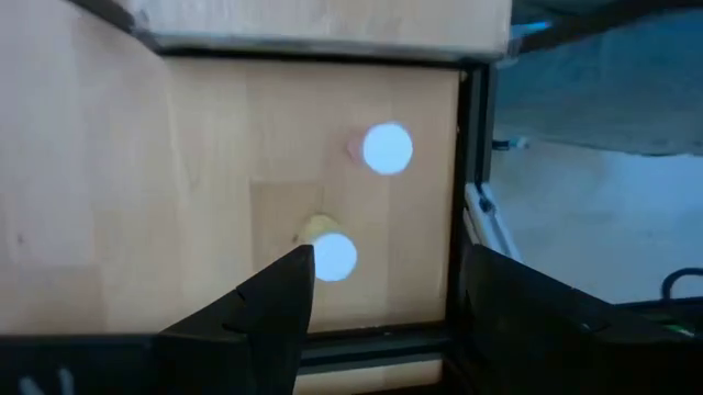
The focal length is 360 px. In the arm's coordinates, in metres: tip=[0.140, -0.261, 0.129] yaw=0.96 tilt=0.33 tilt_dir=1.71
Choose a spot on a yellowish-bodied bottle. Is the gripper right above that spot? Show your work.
Yellowish-bodied bottle: pixel (328, 255)
Where the gripper would land: (320, 205)
Offset right in the picture ~ -0.005 m, after correcting for the viewing angle (in raw pixels, the point is right of the landing spot)
Offset up in the picture ~ -0.018 m
Picture right, in the arm's axes = (cos(yaw), sin(yaw)) = (cos(0.96), sin(0.96)) = (0.574, 0.819)
Picture up, in the arm's axes = (-sin(yaw), cos(yaw)) = (-0.819, 0.574)
Move = offset right * picture right + offset up * picture up = -0.005 * (0.574, 0.819) + (-0.018) * (-0.819, 0.574) = (0.012, -0.014) m
New position = tip + move = (0.140, -0.261) + (0.012, -0.014) = (0.152, -0.275) m
Distance to move = sqrt(0.012**2 + (-0.014)**2) = 0.018 m
Lined up (within 0.02 m)? 0.018 < 0.02, so yes
